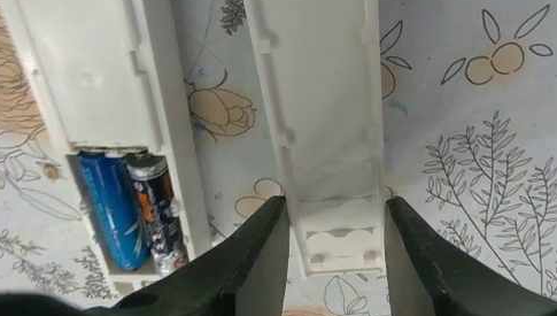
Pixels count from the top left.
Please tell me the depth of point x=208, y=239 as seen from the camera. Reply in plain English.
It's roughly 17.0 cm from the lens.
How far does point x=441, y=209 sit from point x=199, y=212? Reply in plain English.
Looks like 8.0 cm.
What is the distance between the camera and point x=18, y=233? Reply in plain English.
Estimated at 18.2 cm.
Depth to point x=199, y=212, please. Reply in plain English.
Its depth is about 15.7 cm.
Point x=441, y=209 — depth? Reply in plain English.
Roughly 16.4 cm from the viewpoint.
Point x=269, y=209 — depth? Reply in plain English.
It's 12.8 cm away.
distance camera point x=139, y=160
Reply in plain English.
I'd say 13.1 cm.
Say the depth of point x=462, y=102. Reply in plain English.
Estimated at 13.7 cm.
